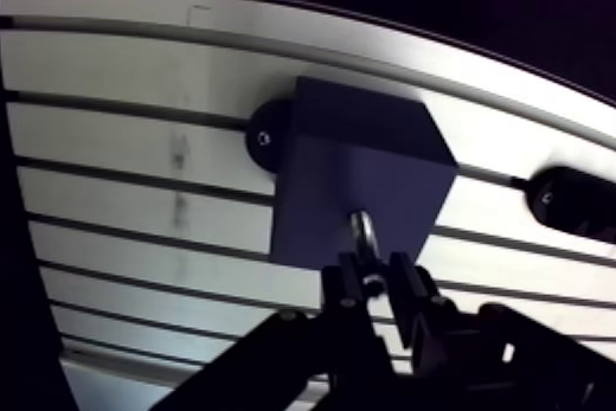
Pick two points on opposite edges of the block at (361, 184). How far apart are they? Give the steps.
Physical size ≈ 7.8 cm
Edge pixels: (277, 166), (444, 202)
Apparent size = sqrt((444 - 277)^2 + (202 - 166)^2) = 171 px
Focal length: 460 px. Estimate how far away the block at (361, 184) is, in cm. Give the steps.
Depth = focal length * physical size / apparent size = 460 * 7.8 / 171 = 21.0 cm
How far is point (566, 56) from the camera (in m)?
0.221
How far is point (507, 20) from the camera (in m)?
0.213
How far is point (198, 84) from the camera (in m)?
0.243
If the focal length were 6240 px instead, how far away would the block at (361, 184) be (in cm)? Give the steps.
Depth = focal length * physical size / apparent size = 6240 * 7.8 / 171 = 284.6 cm
